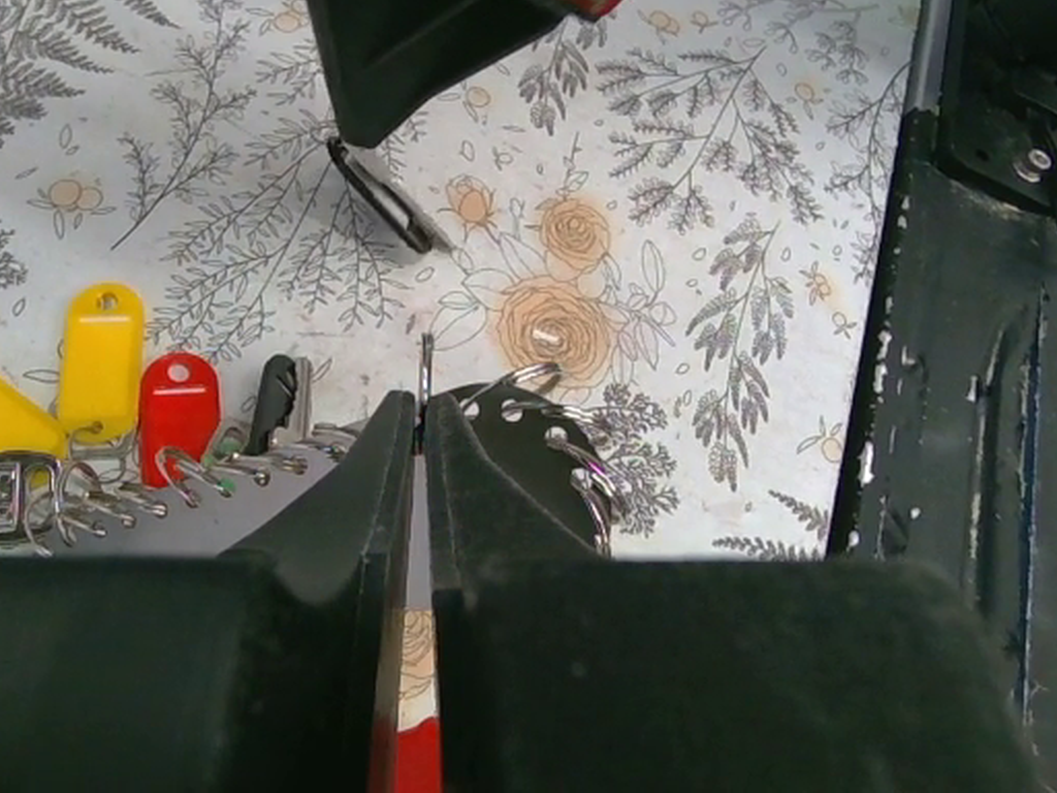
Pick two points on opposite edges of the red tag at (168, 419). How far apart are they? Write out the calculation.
Real size ≈ 2.1 cm
Endpoints: (141, 419), (219, 419)
Size in the image = 219 - 141 = 78 px
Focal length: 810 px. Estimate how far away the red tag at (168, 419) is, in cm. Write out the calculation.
Distance from the camera = focal length * real size / size in the image = 810 * 2.1 / 78 = 21.8 cm
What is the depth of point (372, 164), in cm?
25.5
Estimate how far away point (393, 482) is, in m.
0.101
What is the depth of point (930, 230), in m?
0.320
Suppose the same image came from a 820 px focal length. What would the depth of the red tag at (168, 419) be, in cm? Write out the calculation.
Distance from the camera = focal length * real size / size in the image = 820 * 2.1 / 78 = 22.1 cm
